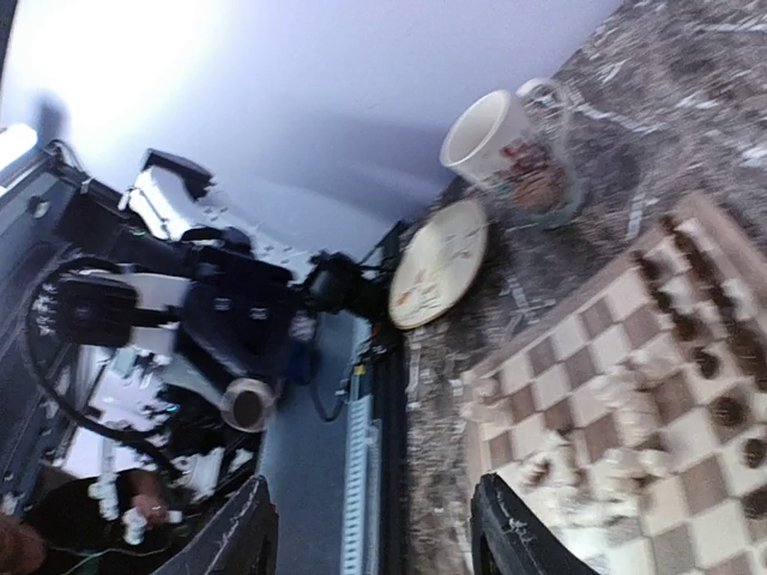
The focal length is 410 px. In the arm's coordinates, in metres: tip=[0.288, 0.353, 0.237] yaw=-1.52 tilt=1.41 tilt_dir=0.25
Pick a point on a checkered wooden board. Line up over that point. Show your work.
Checkered wooden board: at (693, 527)
Spot straight below the gripper: (642, 539)
Gap right in the picture ≈ 0.032 m
Gap up in the picture ≈ -0.008 m (measured in the arm's xy plane; from this camera angle, the point appears above the landing spot)
Picture right, in the arm's axes = (cos(yaw), sin(yaw)) = (cos(-1.52), sin(-1.52)) = (0.051, -0.999)
Picture up, in the arm's axes = (-sin(yaw), cos(yaw)) = (0.999, 0.051)
Move = gap right × picture right + gap up × picture up = 0.032 × (0.051, -0.999) + (-0.008) × (0.999, 0.051) = (-0.006, -0.032) m
Target = tip + move = (0.288, 0.353) + (-0.006, -0.032) = (0.282, 0.321) m
Length of the move = √((-0.006)² + (-0.032)²) = 0.033 m
Lined up to begin with (within 0.02 m)? 0.033 ≥ 0.02, so no
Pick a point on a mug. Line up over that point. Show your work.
Mug: at (494, 146)
Spot straight below the gripper: (642, 539)
Gap right in the picture ≈ 0.049 m (measured in the arm's xy plane; from this camera angle, the point appears left of the landing spot)
Gap up in the picture ≈ 0.303 m
Picture right, in the arm's axes = (cos(yaw), sin(yaw)) = (cos(-1.52), sin(-1.52)) = (0.051, -0.999)
Picture up, in the arm's axes = (-sin(yaw), cos(yaw)) = (0.999, 0.051)
Move = gap right × picture right + gap up × picture up = 0.049 × (0.051, -0.999) + 0.303 × (0.999, 0.051) = (0.305, -0.033) m
Target = tip + move = (0.288, 0.353) + (0.305, -0.033) = (0.593, 0.320) m
Length of the move = √(0.305² + (-0.033)²) = 0.307 m
Lined up to begin with (within 0.02 m)? 0.307 ≥ 0.02, so no
